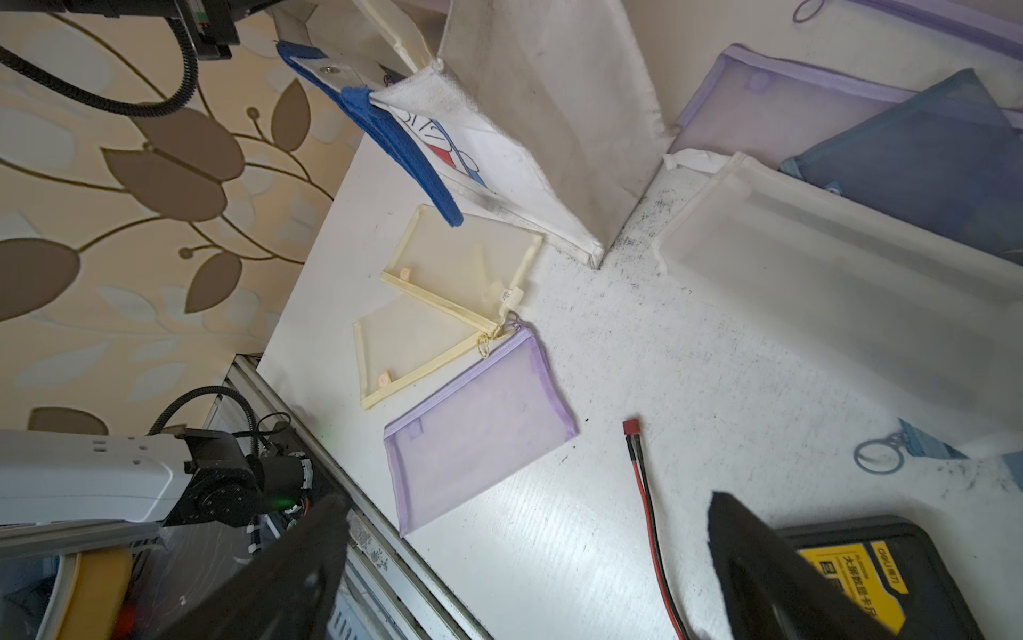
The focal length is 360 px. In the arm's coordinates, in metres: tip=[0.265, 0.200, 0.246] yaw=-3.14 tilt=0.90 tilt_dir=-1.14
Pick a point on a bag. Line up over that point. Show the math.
Bag: pixel (553, 111)
Going straight down, the gripper lands at: (655, 469)
Error right in the picture ≈ -0.025 m
Error up in the picture ≈ 0.228 m
Picture right, in the arm's axes = (cos(yaw), sin(yaw)) = (cos(-3.14), sin(-3.14)) = (-1.000, -0.002)
Picture up, in the arm's axes = (-sin(yaw), cos(yaw)) = (0.002, -1.000)
Move = error right · picture right + error up · picture up = -0.025 · (-1.000, -0.002) + 0.228 · (0.002, -1.000) = (0.025, -0.228) m
Target = tip + move = (0.265, 0.200) + (0.025, -0.228) = (0.290, -0.028) m
Distance to move = √(0.025² + (-0.228)²) = 0.229 m
Lined up to begin with (within 0.02 m)? 0.229 ≥ 0.02, so no
